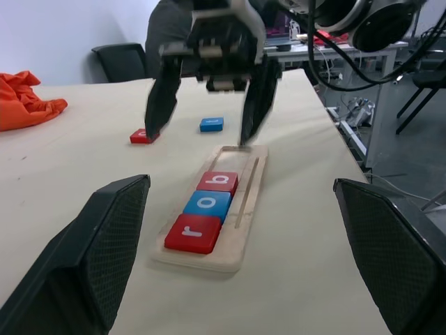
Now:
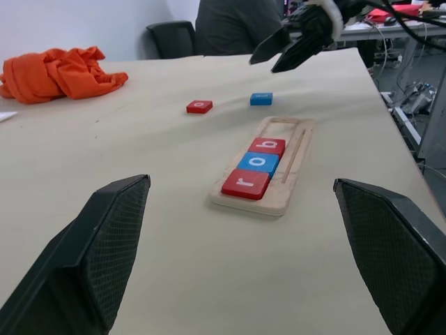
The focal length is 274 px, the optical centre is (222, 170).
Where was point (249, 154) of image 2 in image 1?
[197, 194]
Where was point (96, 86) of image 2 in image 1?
[27, 116]
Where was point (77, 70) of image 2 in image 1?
[3, 98]
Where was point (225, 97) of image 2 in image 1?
[173, 124]
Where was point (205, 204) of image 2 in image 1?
[145, 264]
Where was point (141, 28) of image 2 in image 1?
[87, 50]
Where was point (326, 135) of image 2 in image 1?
[280, 163]
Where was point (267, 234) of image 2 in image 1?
[220, 300]
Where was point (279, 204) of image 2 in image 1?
[232, 258]
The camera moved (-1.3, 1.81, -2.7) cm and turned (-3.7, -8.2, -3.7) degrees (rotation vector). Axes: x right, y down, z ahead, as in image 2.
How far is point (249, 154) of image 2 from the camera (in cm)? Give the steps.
Match in image 1: (197, 194)
Lens distortion: small
Without the rotation = (197, 194) rotated by (3.7, 8.2, 3.7) degrees = (235, 176)
Shift in y = 176 - 154 = 22 px
Pixels from centre = 176 - 170 = 6 px
Depth = (focal length × move down - pixels from centre × move ahead) / shift = (274 × 1.81 - 6 × (-2.7)) / 22 = (495.94 - (-16.2)) / 22 = 512.14 / 22 = 23.3 cm
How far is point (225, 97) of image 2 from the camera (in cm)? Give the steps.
Match in image 1: (173, 124)
Lens distortion: small
Without the rotation = (173, 124) rotated by (3.7, 8.2, 3.7) degrees = (216, 105)
Shift in x = 216 - 225 = -9 px, too small to triangulate
Depth ≈ 42.0 cm
